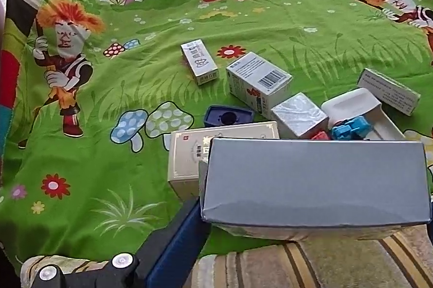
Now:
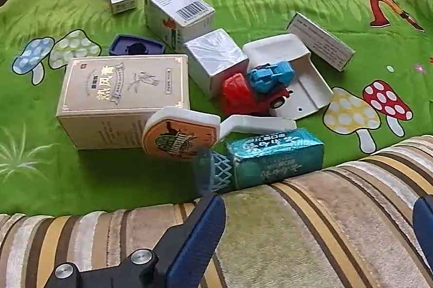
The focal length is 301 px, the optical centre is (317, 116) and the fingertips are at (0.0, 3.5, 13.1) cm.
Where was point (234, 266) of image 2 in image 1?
[332, 287]
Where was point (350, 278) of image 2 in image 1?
out of view
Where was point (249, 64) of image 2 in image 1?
[330, 122]
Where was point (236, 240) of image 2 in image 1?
[333, 268]
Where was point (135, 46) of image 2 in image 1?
[226, 115]
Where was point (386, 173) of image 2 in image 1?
out of view
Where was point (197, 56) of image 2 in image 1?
[283, 120]
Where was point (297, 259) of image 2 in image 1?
[381, 279]
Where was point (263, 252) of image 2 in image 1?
[355, 275]
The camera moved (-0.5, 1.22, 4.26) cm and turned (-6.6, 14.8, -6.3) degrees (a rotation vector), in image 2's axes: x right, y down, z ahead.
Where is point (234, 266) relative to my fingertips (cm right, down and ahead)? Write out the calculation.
In image 1: (332, 287)
Lens distortion: too large to triangulate
Depth by eye ≈ 12.6 cm
Right of the camera ≈ -4.0 cm
Down from the camera ≈ 7.1 cm
From the fingertips = (right, down, depth) − fingertips = (-4.0, 7.1, 12.6) − (0.0, 3.5, 13.1) = (-4.0, 3.6, -0.5) cm
If I closed now, would that point be between the fingertips? no
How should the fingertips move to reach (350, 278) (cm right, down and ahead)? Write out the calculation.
In image 1: out of view, so can't triangulate
Depth by eye ≈ 13.3 cm
Right of the camera ≈ 1.6 cm
Down from the camera ≈ 8.0 cm
From the fingertips = (right, down, depth) − fingertips = (1.6, 8.0, 13.3) − (0.0, 3.5, 13.1) = (1.6, 4.5, 0.2) cm
If I closed now, would that point be between the fingertips? no
